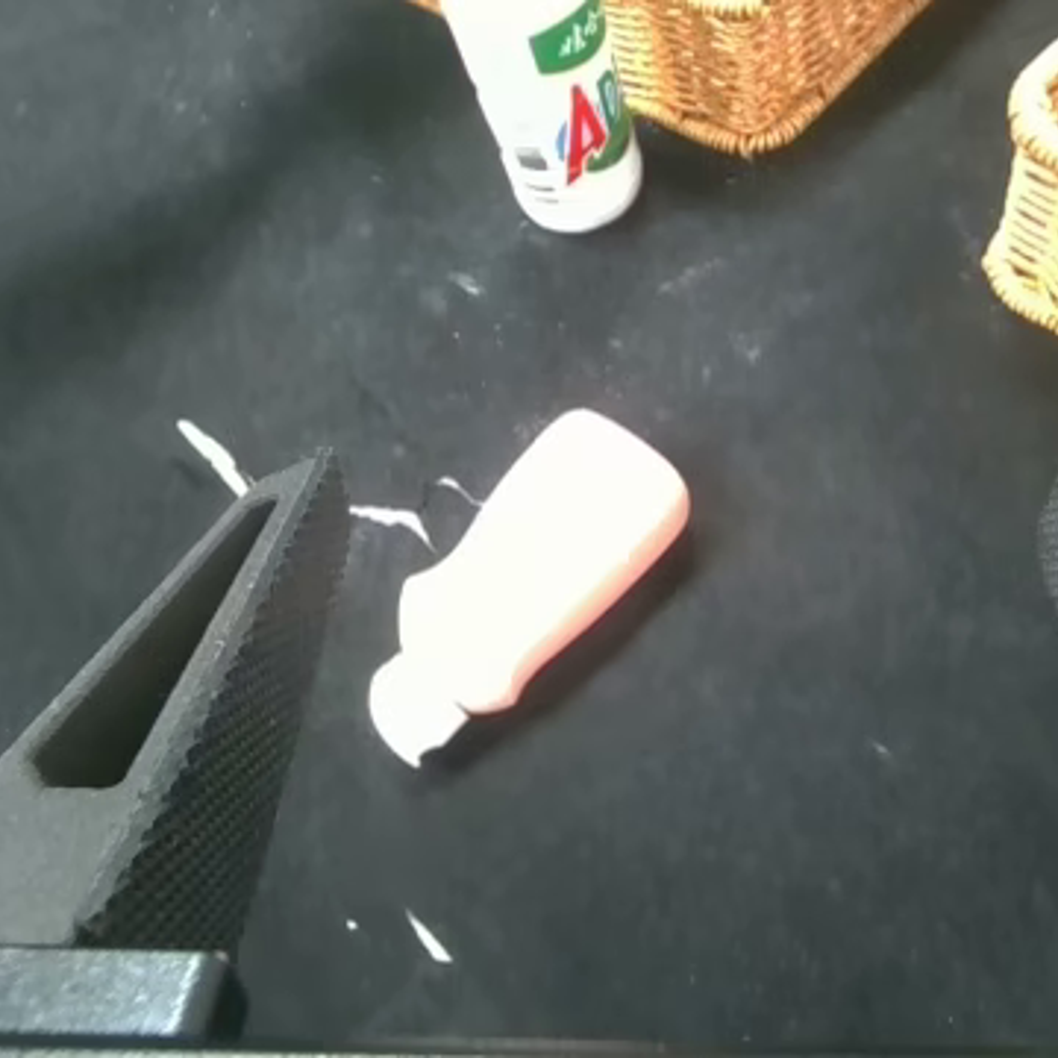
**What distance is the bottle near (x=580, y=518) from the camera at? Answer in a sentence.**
From where the picture was taken, the bottle near (x=580, y=518) is about 28.8 cm away.

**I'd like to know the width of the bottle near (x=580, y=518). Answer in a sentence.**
A gripper closing on the bottle near (x=580, y=518) needs an opening of about 4.5 cm.

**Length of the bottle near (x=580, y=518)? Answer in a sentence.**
The longest visible dimension of the bottle near (x=580, y=518) is 11.6 cm.

